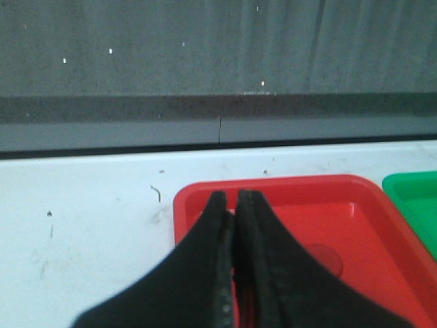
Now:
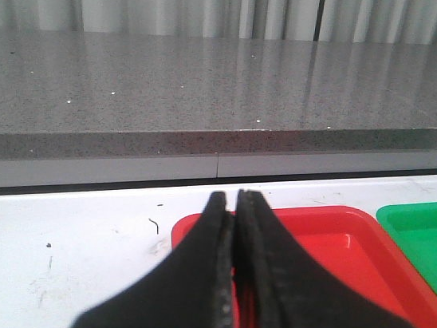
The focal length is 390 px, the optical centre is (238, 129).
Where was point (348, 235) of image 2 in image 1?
[352, 204]
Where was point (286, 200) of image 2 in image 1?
[290, 167]
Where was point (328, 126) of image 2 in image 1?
[336, 89]
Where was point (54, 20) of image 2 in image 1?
out of view
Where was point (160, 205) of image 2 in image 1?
[162, 171]
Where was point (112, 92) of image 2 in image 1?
[110, 51]
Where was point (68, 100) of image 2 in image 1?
[64, 59]
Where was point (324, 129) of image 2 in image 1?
[331, 93]
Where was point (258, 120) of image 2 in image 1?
[263, 82]
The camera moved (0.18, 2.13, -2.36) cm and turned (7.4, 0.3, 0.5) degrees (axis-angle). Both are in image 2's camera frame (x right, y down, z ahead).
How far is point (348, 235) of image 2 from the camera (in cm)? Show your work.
Same point in image 1: (352, 204)
Lens distortion: small
Without the rotation = (352, 204) rotated by (-7.4, -0.3, -0.5) degrees = (355, 257)
Shift in y = 257 - 235 = 22 px
Pixels from centre = 257 - 129 = 128 px
Depth = (focal length × move down - pixels from centre × move ahead) / shift = (390 × 2.13 - 128 × (-2.36)) / 22 = (830.7 - (-302.08)) / 22 = 1132.78 / 22 = 51.5 cm
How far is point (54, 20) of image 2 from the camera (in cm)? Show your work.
Same point in image 1: out of view, so can't triangulate
Estimated depth ≈ 109.7 cm
